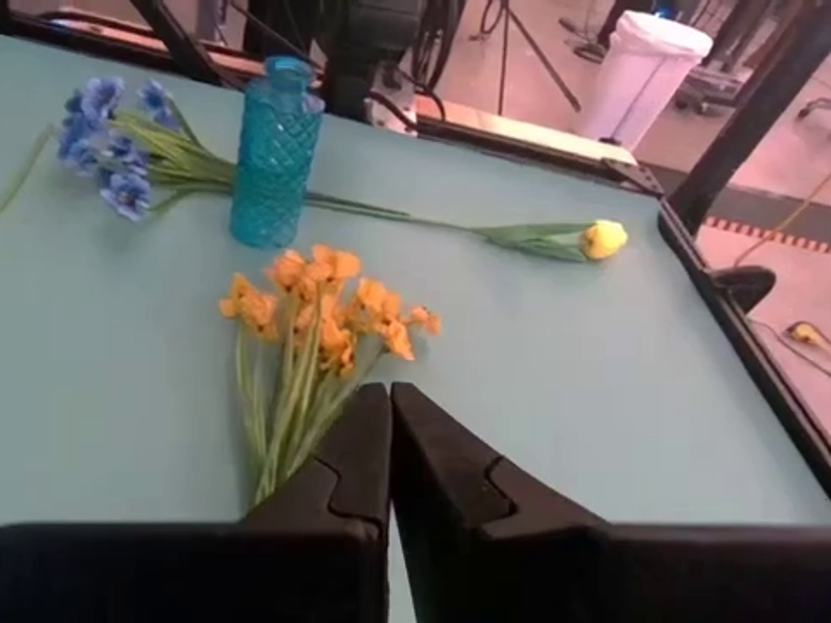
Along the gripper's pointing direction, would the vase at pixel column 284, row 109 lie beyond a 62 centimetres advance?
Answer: No
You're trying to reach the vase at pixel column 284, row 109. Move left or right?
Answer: left
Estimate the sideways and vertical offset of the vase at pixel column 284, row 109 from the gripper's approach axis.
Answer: Left: 4.6 centimetres; up: 5.2 centimetres
